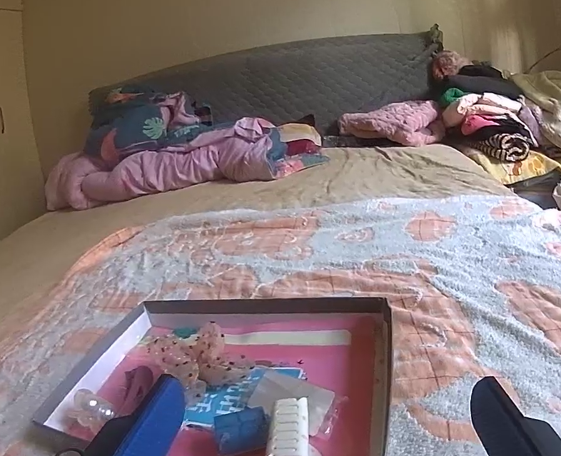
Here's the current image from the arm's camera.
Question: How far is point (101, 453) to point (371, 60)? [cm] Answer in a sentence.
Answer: Point (371, 60) lies at a distance from point (101, 453) of about 214.1 centimetres.

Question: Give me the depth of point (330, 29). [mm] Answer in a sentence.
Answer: In camera coordinates, point (330, 29) has a depth of 2062 millimetres.

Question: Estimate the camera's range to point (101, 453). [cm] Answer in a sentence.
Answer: Relative to the camera, point (101, 453) sits at a depth of 6.9 centimetres.

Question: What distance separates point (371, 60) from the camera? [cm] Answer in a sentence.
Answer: Measured from the camera, point (371, 60) is 191.0 centimetres away.

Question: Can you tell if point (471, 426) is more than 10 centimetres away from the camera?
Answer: yes

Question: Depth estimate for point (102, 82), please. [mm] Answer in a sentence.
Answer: The range from the camera to point (102, 82) is 2349 millimetres.

